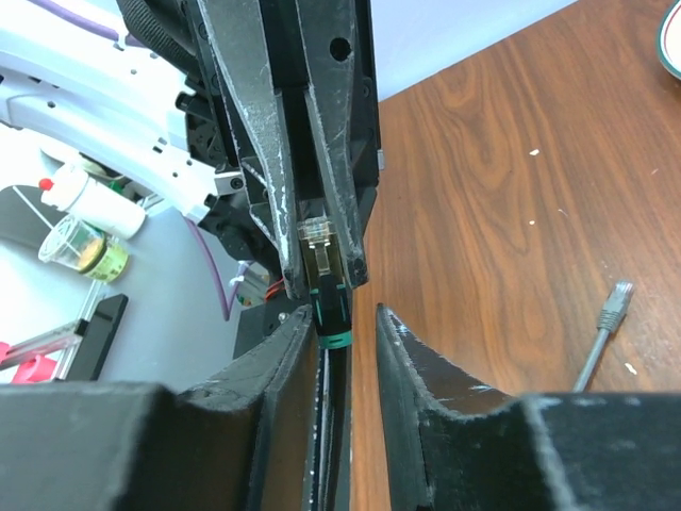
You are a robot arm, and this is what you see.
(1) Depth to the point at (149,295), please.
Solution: about 71.0 cm
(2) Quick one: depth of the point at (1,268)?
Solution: about 85.5 cm
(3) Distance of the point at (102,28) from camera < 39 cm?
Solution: yes
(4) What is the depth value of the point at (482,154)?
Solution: about 46.5 cm
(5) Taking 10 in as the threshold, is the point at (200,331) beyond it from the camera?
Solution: yes
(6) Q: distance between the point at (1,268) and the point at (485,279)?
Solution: about 96.7 cm
